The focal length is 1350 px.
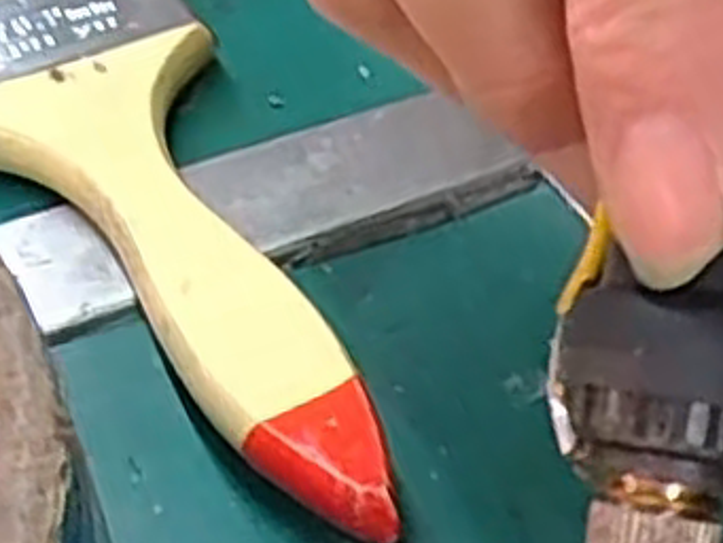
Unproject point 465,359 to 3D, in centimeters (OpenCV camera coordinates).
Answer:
(1.9, 1.6, 24.6)

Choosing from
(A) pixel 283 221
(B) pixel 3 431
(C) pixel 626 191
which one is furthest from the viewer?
(A) pixel 283 221

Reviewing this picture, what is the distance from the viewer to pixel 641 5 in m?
0.12

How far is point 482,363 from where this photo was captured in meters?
0.24

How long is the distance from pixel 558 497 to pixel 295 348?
0.05 metres

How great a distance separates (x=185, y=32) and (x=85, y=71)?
0.079 feet

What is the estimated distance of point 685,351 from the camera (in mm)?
128

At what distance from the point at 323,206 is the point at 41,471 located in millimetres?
124

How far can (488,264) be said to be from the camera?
0.856 feet

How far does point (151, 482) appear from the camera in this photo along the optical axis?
22.5 cm

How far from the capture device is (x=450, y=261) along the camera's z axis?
263mm

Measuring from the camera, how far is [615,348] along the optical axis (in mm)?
130

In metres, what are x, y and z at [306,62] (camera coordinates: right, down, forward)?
(-0.013, -0.048, 0.310)

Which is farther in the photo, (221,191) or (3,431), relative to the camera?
(221,191)

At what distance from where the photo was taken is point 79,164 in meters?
0.25

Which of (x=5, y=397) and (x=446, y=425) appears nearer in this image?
(x=5, y=397)

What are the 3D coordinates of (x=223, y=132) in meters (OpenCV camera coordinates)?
(-0.029, -0.029, 0.282)

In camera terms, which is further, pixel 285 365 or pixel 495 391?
pixel 495 391

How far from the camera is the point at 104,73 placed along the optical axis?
27.6 cm

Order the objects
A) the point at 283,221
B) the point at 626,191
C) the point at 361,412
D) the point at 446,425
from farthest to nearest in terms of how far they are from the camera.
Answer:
1. the point at 283,221
2. the point at 446,425
3. the point at 361,412
4. the point at 626,191

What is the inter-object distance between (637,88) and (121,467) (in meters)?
0.13

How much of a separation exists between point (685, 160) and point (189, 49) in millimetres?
180

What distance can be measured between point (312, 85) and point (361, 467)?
123 mm
